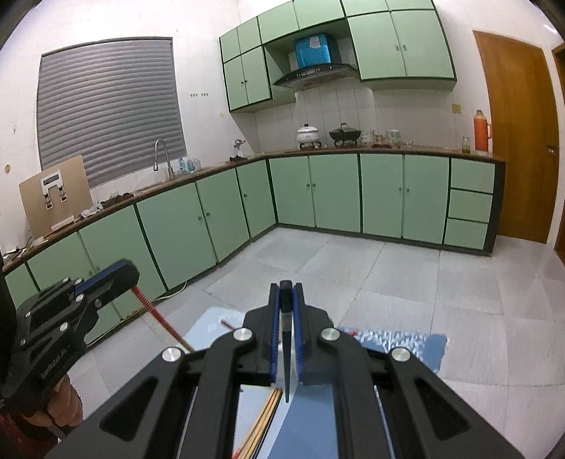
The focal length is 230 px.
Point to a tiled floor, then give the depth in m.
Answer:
[396, 274], 1.387 m

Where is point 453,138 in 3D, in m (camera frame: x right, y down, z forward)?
(1.543, -0.842, 1.507)

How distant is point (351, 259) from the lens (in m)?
1.678

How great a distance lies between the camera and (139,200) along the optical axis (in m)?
1.270

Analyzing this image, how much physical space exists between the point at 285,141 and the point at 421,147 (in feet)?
5.251

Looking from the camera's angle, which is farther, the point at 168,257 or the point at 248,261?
the point at 248,261

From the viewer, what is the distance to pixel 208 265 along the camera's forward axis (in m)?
1.751

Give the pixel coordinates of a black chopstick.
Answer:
(286,349)

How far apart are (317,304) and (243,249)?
1.025 metres

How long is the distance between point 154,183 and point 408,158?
6.969ft

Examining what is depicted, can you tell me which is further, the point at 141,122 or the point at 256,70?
the point at 256,70

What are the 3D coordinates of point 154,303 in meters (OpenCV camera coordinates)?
(-0.973, 0.549, 1.460)

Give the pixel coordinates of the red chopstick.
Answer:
(155,313)

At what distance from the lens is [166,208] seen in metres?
1.427

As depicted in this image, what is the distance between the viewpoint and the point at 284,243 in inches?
82.82

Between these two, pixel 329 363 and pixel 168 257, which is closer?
pixel 329 363

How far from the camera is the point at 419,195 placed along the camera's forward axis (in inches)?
58.63

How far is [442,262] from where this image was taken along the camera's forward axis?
138.1 centimetres

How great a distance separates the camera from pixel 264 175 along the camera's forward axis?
2.222 metres

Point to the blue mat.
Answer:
[407, 345]

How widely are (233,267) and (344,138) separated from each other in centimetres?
148.2
